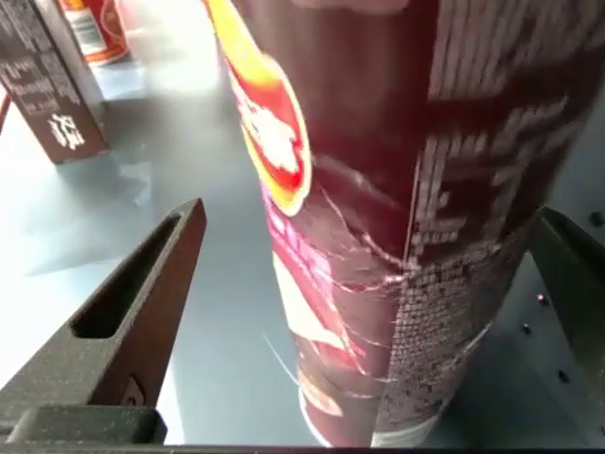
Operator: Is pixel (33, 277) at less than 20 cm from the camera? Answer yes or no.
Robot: No.
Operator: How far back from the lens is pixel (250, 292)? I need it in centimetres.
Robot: 25 cm.
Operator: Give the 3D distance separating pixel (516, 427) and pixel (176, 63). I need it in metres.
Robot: 0.43 m.
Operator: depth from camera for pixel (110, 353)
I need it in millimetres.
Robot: 76 mm.
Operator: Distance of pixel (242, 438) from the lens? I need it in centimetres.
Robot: 19 cm.
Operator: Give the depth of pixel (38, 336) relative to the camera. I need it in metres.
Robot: 0.24 m.
